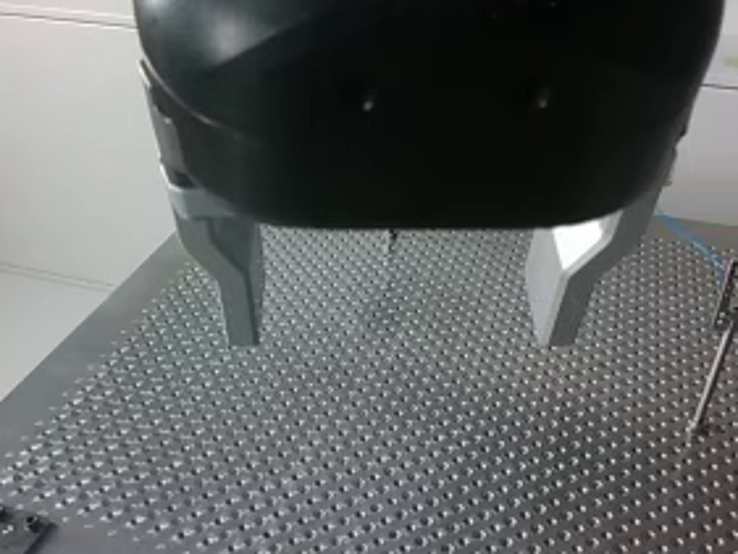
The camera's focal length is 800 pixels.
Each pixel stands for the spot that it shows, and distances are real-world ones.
* **dist the spot at (148, 405) to the spot at (111, 277):** 54.4 in
* **depth to the spot at (426, 332):** 32.0 in
* **depth to the spot at (290, 515):** 23.8 in
* **distance camera to the spot at (305, 400):** 28.2 in
